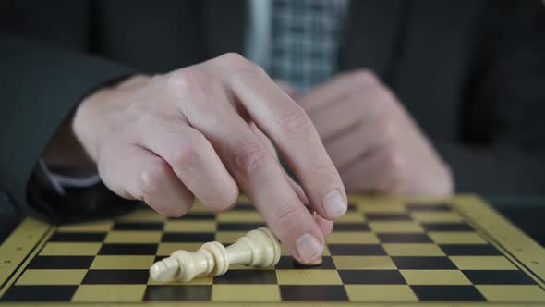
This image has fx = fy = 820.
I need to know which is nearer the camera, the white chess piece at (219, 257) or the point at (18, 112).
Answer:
The white chess piece at (219, 257)
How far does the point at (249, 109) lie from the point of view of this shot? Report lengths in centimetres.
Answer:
45.3 centimetres
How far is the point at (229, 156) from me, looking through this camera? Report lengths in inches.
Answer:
17.4 inches
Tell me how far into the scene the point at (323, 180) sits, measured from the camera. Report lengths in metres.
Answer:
0.440 metres
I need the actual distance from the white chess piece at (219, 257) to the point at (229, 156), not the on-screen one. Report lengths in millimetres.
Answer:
56 millimetres
